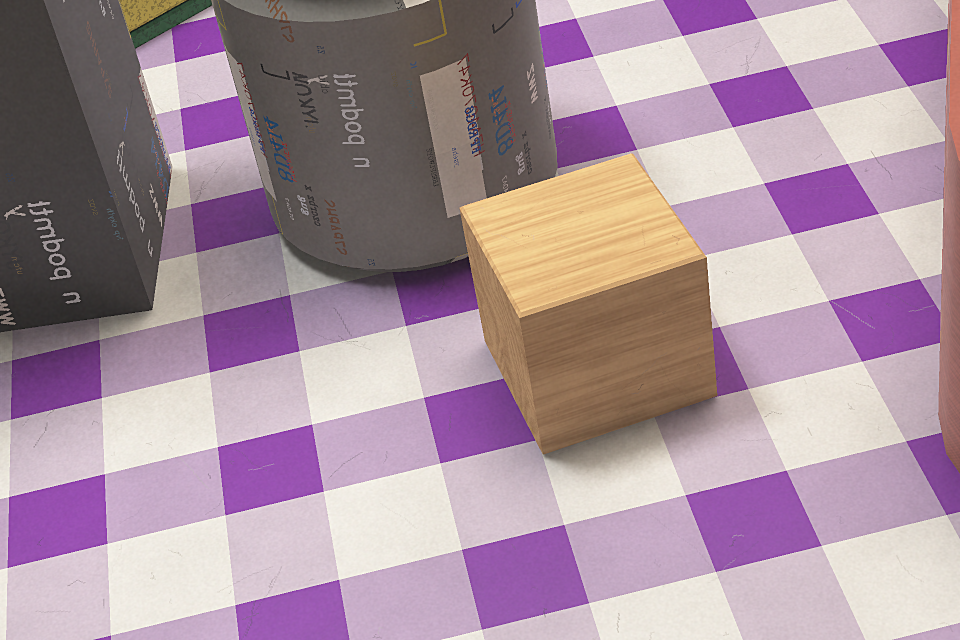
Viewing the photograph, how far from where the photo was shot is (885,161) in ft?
1.574

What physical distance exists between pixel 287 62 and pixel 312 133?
0.021m

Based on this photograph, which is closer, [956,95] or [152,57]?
[956,95]

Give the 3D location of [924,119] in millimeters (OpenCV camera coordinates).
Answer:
(124, -56, 492)

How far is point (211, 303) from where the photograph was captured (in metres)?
0.476

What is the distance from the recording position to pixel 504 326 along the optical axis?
409mm

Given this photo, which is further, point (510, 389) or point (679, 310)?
point (510, 389)

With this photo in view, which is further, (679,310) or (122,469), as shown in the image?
(122,469)

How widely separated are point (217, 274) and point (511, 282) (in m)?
0.121

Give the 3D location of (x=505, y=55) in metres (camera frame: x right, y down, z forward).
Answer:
(0.006, -0.066, 0.441)

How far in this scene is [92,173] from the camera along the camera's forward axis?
446mm

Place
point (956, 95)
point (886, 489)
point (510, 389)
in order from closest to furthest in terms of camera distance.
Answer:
point (956, 95)
point (886, 489)
point (510, 389)

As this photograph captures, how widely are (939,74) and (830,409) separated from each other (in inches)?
5.55

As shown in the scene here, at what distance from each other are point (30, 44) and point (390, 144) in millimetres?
90

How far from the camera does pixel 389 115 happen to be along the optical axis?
43.4 centimetres

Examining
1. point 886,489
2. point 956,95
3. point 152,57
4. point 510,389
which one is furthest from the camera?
point 152,57

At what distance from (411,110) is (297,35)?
0.034 metres

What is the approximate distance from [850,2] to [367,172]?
0.183m

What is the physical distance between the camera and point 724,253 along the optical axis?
1.510 feet

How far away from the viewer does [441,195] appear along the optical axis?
1.483ft

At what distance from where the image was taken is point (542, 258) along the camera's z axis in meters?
0.399

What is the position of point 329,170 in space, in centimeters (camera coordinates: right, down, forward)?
(-3.8, -3.8, 44.8)

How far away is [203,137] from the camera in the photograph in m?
0.537
